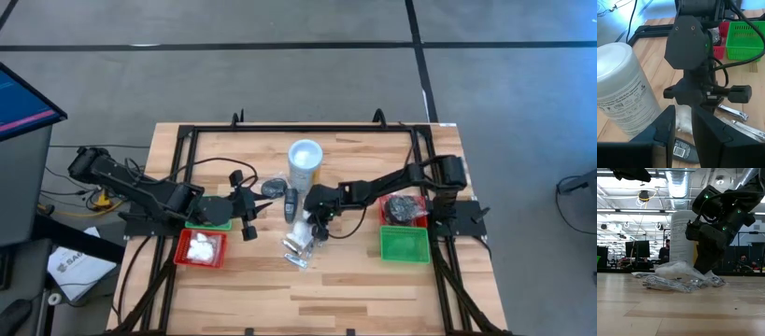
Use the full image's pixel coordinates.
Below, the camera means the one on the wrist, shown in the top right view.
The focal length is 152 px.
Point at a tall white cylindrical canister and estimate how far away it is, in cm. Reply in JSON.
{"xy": [616, 95], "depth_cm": 23.1}
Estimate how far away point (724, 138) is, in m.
0.061
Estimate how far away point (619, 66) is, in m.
0.219
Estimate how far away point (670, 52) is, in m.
0.224
